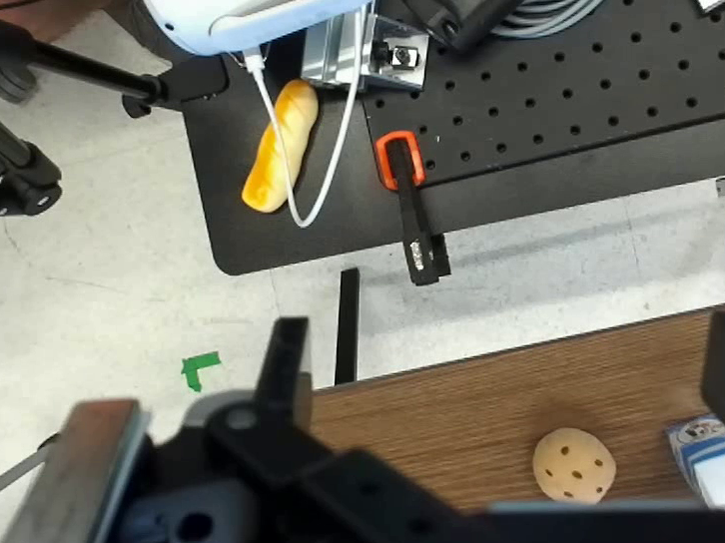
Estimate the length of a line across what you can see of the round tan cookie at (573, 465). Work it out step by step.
True size ≈ 5.9 cm
Endpoints: (532, 460), (615, 471)
Apparent size = √((615 − 532)² + (471 − 460)²) = 84 px
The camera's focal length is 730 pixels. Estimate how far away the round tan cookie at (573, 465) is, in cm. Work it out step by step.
Depth = focal length × true size ÷ apparent size = 730 × 5.9 ÷ 84 = 51.3 cm
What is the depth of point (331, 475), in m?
0.092
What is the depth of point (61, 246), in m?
1.405
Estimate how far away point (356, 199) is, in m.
0.552
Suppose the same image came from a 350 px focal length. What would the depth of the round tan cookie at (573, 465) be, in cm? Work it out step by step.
Depth = focal length × true size ÷ apparent size = 350 × 5.9 ÷ 84 = 24.6 cm
